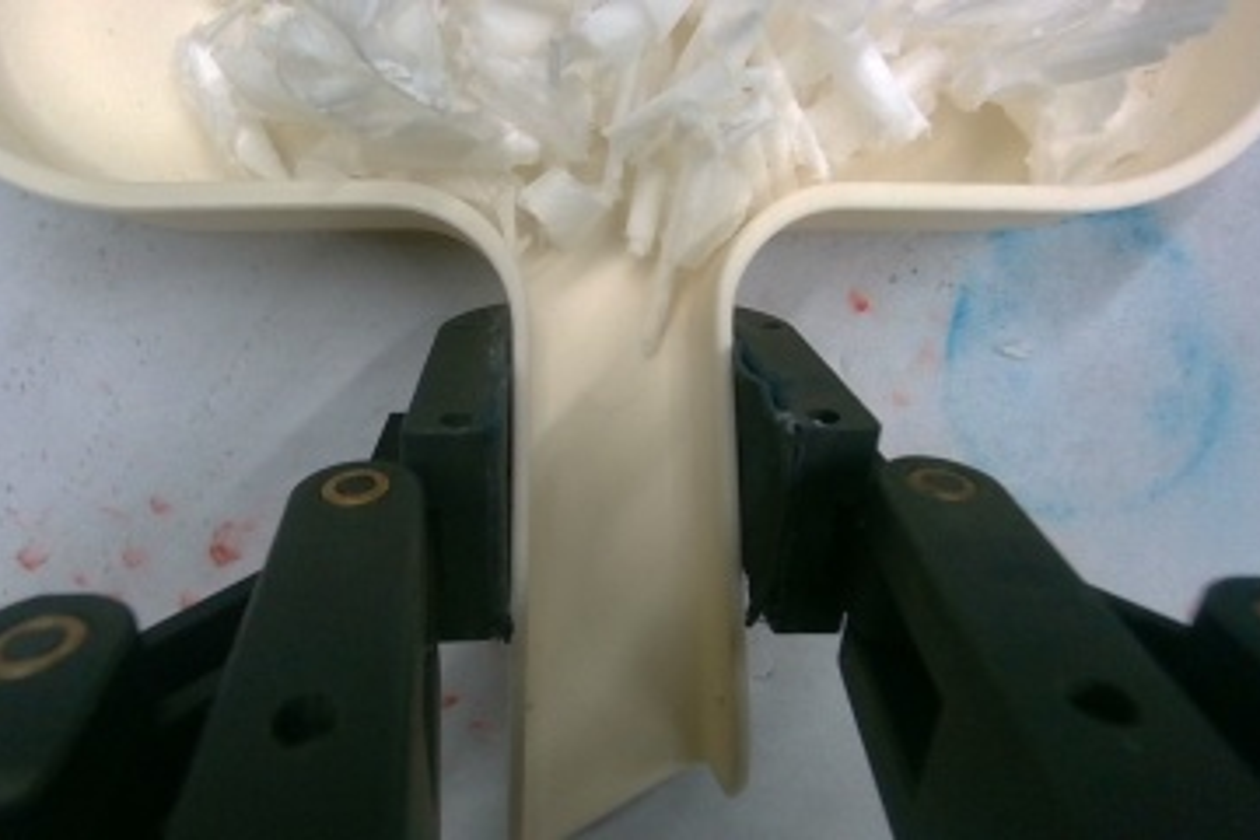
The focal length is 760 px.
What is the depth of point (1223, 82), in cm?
9.6
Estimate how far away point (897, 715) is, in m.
0.068
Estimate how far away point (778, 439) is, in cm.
7.8
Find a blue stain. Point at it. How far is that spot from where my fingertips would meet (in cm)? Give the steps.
Where the fingertips would meet: at (604, 387), depth ≈ 10.8 cm
Blue stain: at (1086, 390), depth ≈ 11.6 cm
Ahead = object depth - fingertip depth = 11.6 - 10.8 = 0.8 cm
Right of the fingertips ≈ 7.4 cm
Down from the fingertips ≈ 0.0 cm
Distance = sqrt(ahead^2 + right^2 + down^2) = sqrt(0.8^2 + 7.4^2 + 0.0^2) = 7.4 cm
